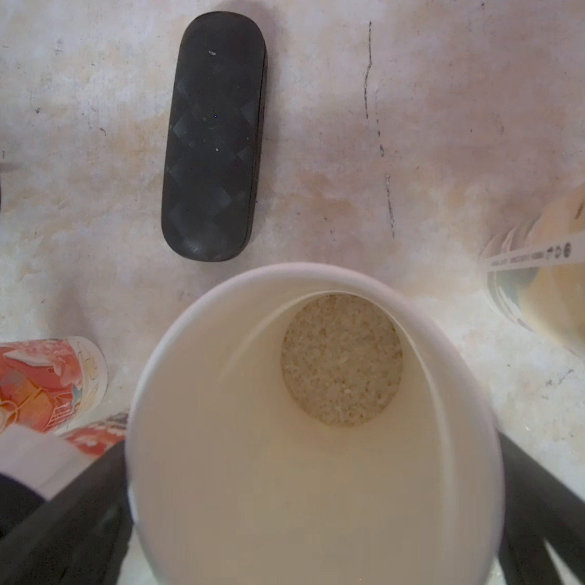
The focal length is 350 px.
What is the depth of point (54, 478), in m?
0.097
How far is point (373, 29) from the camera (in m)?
0.253
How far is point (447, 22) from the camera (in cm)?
24.5
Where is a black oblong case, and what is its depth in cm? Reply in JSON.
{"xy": [218, 89], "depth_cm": 23.6}
